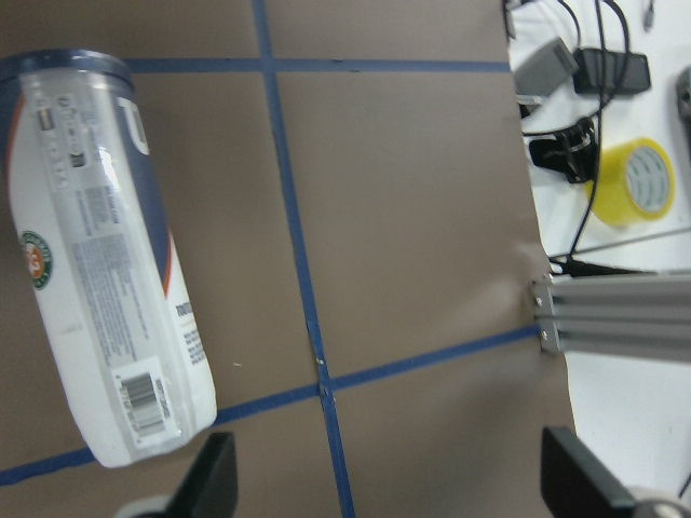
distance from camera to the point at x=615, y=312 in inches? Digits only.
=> 15
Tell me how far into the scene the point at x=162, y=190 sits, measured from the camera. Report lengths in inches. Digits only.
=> 13
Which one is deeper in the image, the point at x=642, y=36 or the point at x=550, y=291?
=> point at x=642, y=36
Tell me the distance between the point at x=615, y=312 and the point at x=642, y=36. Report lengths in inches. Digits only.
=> 18
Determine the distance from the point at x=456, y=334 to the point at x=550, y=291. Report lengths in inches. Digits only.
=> 4
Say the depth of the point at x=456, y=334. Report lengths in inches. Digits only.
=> 17
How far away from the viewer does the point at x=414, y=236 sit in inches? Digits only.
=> 16
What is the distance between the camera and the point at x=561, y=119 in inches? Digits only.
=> 23
